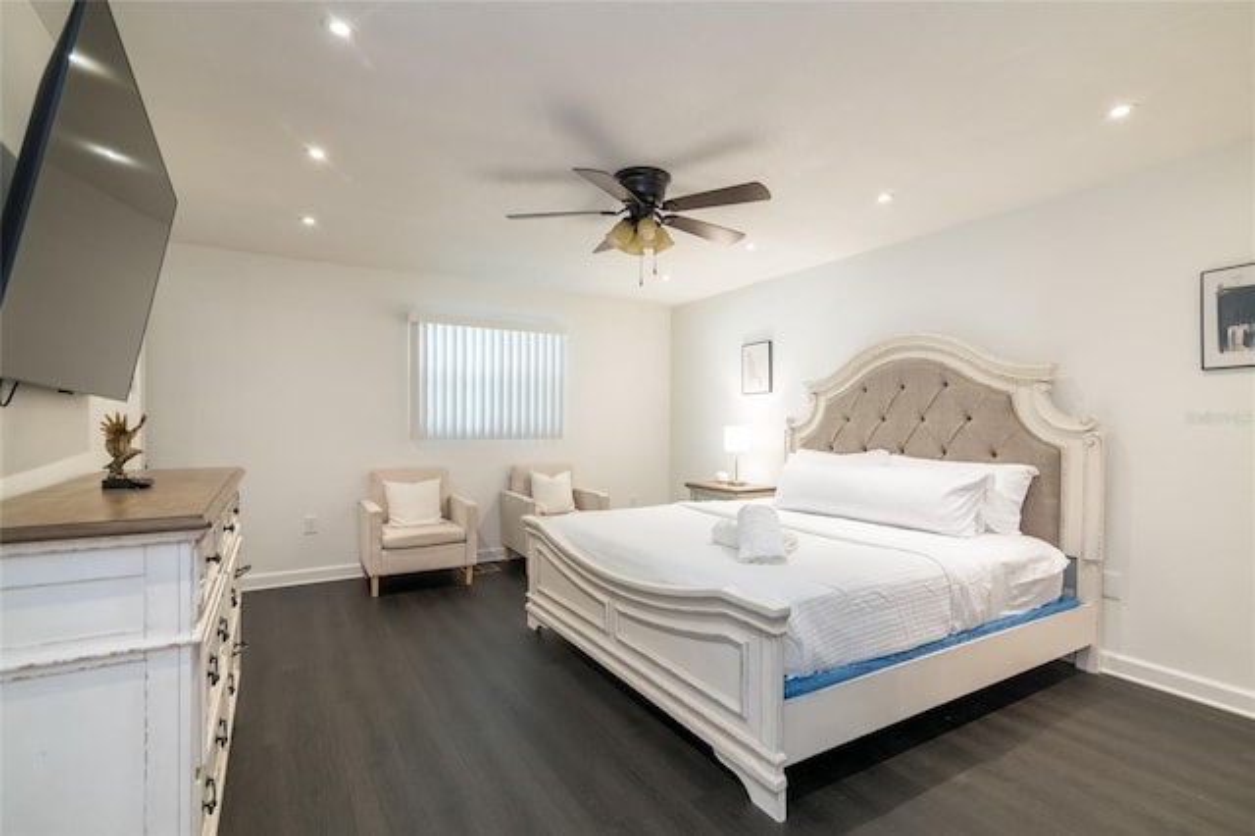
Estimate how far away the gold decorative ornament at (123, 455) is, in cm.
188.9
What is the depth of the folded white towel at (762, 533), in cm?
252.4
